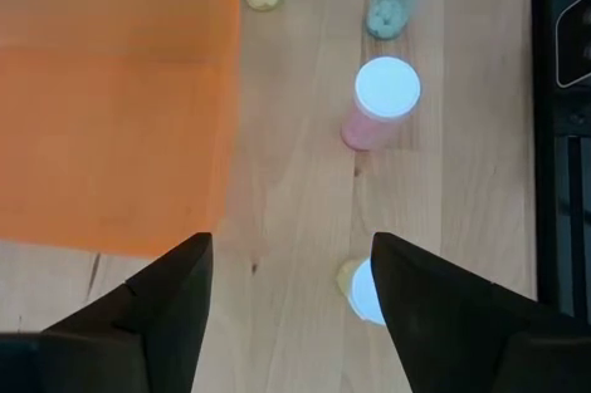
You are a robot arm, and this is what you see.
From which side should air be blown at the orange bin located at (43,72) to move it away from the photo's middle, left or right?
right
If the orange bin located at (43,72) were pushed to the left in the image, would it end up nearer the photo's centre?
no
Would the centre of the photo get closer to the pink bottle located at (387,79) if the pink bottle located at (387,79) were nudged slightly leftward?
yes
